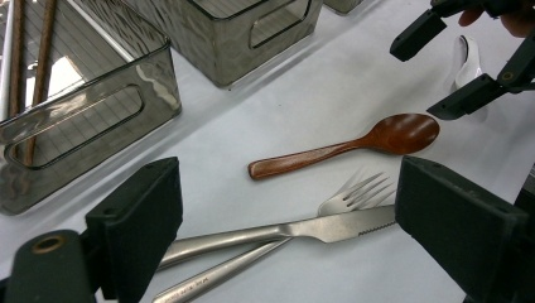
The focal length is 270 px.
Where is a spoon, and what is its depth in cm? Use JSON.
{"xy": [404, 133], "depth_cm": 24.5}
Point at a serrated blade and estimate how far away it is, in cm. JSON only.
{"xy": [333, 229], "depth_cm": 19.9}
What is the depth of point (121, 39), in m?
0.260
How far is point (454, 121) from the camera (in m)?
0.283
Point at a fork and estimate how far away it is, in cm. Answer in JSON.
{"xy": [351, 198], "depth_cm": 22.6}
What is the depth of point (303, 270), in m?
0.195
